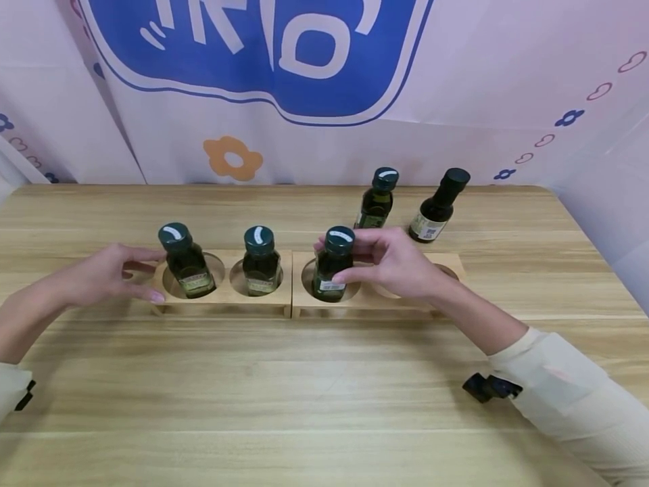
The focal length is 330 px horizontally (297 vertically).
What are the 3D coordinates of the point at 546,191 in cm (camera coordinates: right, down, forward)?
(42.1, -11.1, 66.6)

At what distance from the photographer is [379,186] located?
0.448 meters

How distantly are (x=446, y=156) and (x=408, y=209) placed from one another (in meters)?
0.111

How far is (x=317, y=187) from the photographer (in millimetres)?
617

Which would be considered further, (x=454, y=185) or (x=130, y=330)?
(x=454, y=185)

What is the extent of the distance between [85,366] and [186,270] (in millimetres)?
188

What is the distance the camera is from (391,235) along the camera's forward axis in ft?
1.178

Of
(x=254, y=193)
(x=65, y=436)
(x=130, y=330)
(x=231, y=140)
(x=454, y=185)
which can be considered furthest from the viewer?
(x=254, y=193)

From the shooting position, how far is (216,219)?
0.535m

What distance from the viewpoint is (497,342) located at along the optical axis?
33.7cm

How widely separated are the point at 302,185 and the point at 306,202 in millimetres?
54

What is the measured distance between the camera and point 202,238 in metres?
0.503

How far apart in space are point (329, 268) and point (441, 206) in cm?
21.8

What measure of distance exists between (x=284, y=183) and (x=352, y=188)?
0.131 meters

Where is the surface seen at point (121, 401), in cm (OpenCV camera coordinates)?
(-23.4, 20.3, 35.3)

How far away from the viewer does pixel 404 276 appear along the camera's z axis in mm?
348

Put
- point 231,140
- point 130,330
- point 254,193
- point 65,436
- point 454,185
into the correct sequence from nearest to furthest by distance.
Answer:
point 65,436 < point 130,330 < point 454,185 < point 231,140 < point 254,193

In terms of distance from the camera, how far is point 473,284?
0.509 m

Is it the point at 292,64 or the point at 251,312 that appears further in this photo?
the point at 251,312

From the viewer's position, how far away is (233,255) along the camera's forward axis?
430 millimetres

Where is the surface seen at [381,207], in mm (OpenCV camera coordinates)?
(79, -55, 464)

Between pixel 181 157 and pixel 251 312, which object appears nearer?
pixel 251 312

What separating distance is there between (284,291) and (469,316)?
0.205 metres
